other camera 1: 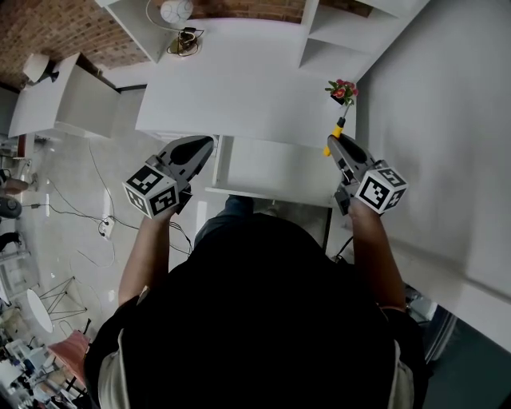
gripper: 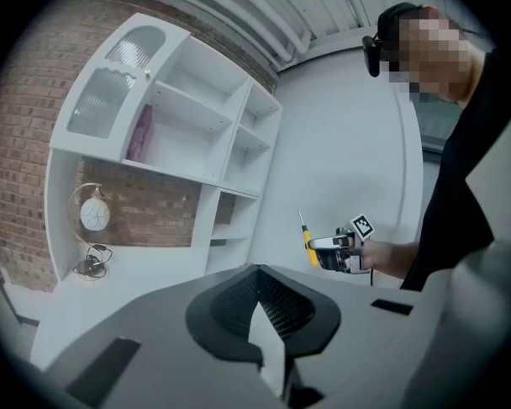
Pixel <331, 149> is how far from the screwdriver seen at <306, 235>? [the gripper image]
64.9cm
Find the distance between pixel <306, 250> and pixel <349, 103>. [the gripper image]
103.8cm
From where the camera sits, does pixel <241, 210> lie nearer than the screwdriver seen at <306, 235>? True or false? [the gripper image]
False
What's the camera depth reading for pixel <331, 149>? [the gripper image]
68.6cm
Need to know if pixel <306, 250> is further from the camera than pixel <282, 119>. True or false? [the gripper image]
False
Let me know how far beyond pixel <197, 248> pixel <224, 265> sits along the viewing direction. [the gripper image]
10.4cm
